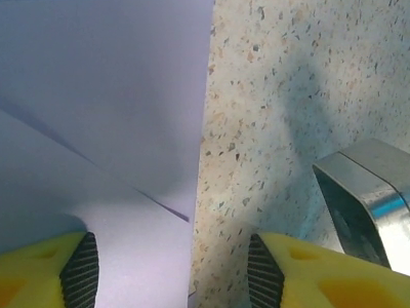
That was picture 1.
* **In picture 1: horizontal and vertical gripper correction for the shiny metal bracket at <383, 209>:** 53 mm right, 4 mm up
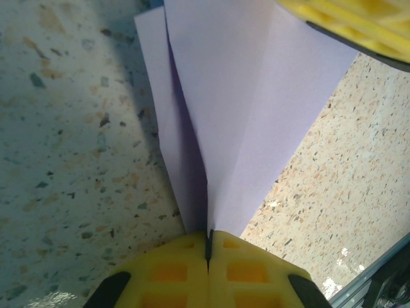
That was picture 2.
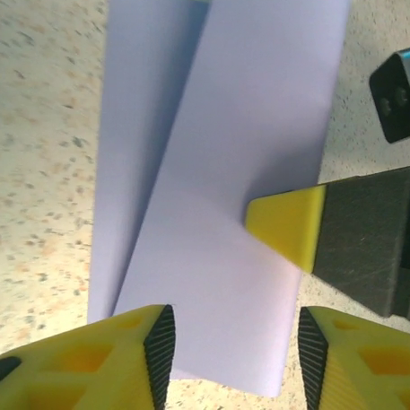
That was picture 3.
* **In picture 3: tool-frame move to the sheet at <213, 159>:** 11 mm left, 13 mm up, 86 mm forward
